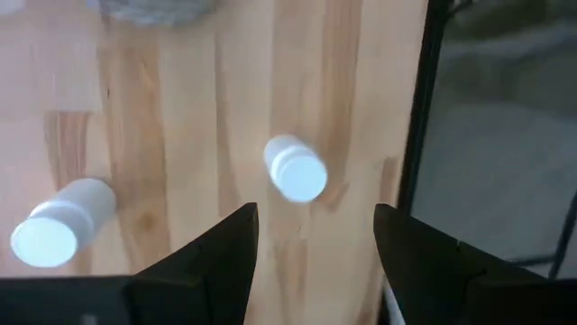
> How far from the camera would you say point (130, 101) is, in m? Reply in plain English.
Around 0.243 m.
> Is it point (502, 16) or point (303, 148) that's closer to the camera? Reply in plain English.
It looks like point (303, 148) is nearer.
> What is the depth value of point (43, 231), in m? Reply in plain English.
About 0.184 m.
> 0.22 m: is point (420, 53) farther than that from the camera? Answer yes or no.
yes
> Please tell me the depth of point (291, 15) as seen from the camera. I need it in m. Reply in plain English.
The camera is 0.257 m from point (291, 15).
